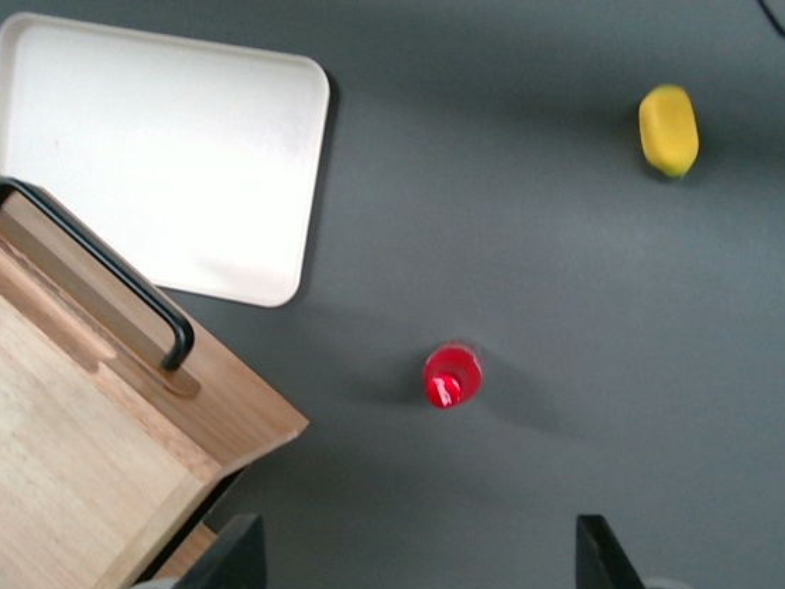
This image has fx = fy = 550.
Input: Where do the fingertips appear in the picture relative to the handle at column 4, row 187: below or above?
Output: below
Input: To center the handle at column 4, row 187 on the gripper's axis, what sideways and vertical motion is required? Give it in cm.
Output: left 27.5 cm, up 12.5 cm
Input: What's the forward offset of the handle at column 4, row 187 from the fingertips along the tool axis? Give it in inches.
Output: 8.1 in
